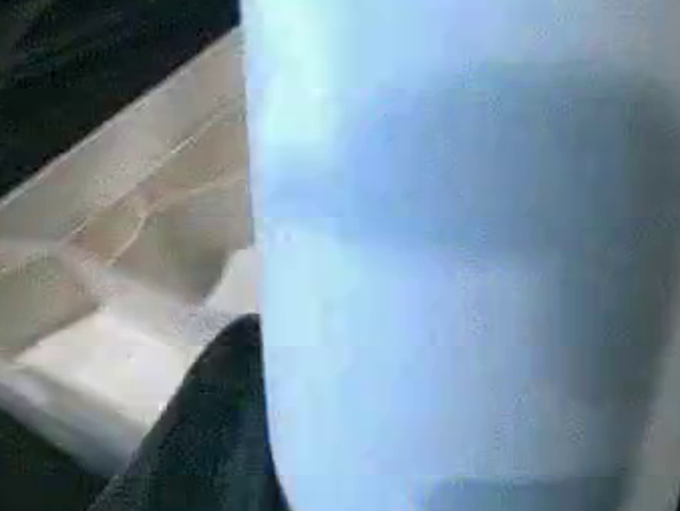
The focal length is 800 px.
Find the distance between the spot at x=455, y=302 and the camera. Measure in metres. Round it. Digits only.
0.06
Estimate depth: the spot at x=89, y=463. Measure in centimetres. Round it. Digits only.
25
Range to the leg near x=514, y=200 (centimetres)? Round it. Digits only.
6
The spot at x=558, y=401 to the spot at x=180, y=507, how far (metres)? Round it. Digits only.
0.03
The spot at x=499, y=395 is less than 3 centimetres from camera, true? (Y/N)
N
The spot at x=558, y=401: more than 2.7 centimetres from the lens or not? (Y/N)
Y
